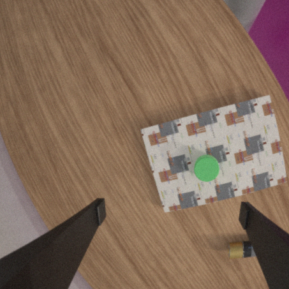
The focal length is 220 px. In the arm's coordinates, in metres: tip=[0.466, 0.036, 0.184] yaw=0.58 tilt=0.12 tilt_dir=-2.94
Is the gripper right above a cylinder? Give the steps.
Cylinder: pixel (206, 168)
Going straight down, the gripper lands at: (189, 156)
Error right in the image ≈ 0.028 m
Error up in the image ≈ -0.012 m
Image right, in the arm's axes = (cos(yaw), sin(yaw)) = (cos(0.58), sin(0.58)) = (0.836, 0.548)
Image up, in the arm's axes = (-sin(yaw), cos(yaw)) = (-0.548, 0.836)
Move = error right * image right + error up * image up = 0.028 * (0.836, 0.548) + (-0.012) * (-0.548, 0.836) = (0.030, 0.005) m
Goal = tip + move = (0.466, 0.036) + (0.030, 0.005) = (0.496, 0.041) m
Length of the move = sqrt(0.030^2 + 0.005^2) = 0.030 m
Lined up (within 0.02 m)? 0.030 >= 0.02, so no
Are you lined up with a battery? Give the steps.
Battery: pixel (240, 250)
Going straight down, the gripper lands at: (189, 156)
Error right in the image ≈ 0.104 m
Error up in the image ≈ -0.172 m
Image right, in the arm's axes = (cos(yaw), sin(yaw)) = (cos(0.58), sin(0.58)) = (0.836, 0.548)
Image up, in the arm's axes = (-sin(yaw), cos(yaw)) = (-0.548, 0.836)
Move = error right * image right + error up * image up = 0.104 * (0.836, 0.548) + (-0.172) * (-0.548, 0.836) = (0.181, -0.087) m
Goal = tip + move = (0.466, 0.036) + (0.181, -0.087) = (0.647, -0.051) m
Length of the move = sqrt(0.181^2 + (-0.087)^2) = 0.201 m
Lined up (within 0.02 m)? 0.201 >= 0.02, so no
